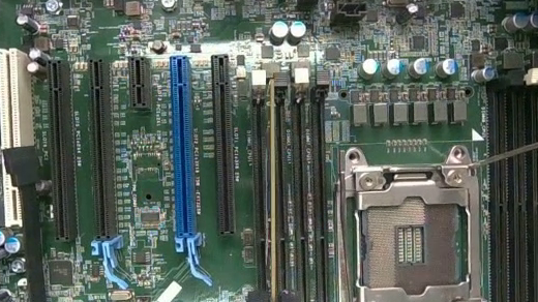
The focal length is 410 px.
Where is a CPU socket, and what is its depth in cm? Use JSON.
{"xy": [416, 264], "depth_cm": 21.3}
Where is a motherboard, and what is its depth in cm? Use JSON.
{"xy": [241, 137], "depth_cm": 21.2}
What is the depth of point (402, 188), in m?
0.209
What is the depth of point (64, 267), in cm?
21.1
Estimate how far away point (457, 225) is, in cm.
21.3
